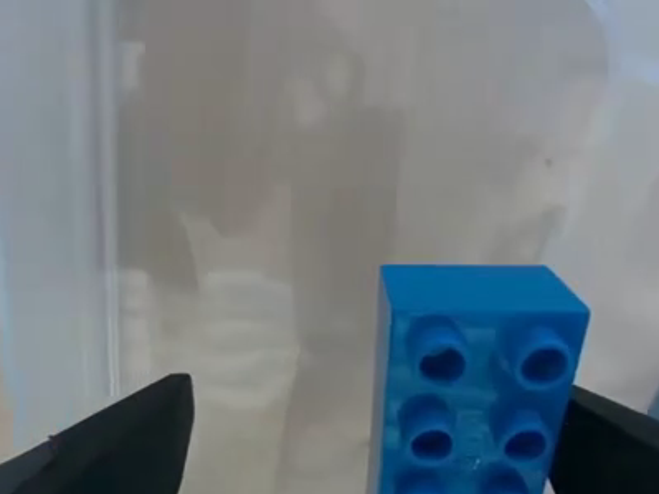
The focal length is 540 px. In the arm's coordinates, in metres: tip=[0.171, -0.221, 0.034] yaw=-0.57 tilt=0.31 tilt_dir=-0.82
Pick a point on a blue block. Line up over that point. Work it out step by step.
Blue block: at (481, 324)
Where the gripper would land: (358, 395)
Offset right in the image ≈ 0.007 m
Offset up in the image ≈ 0.028 m
Image right, in the arm's axes = (cos(yaw), sin(yaw)) = (cos(-0.57), sin(-0.57)) = (0.842, -0.540)
Image up, in the arm's axes = (-sin(yaw), cos(yaw)) = (0.540, 0.842)
Move = offset right * image right + offset up * image up = 0.007 * (0.842, -0.540) + 0.028 * (0.540, 0.842) = (0.021, 0.020) m
Target = tip + move = (0.171, -0.221) + (0.021, 0.020) = (0.192, -0.201) m
Length of the move = sqrt(0.021^2 + 0.020^2) = 0.029 m
Already lined up (within 0.02 m)? 0.029 >= 0.02, so no
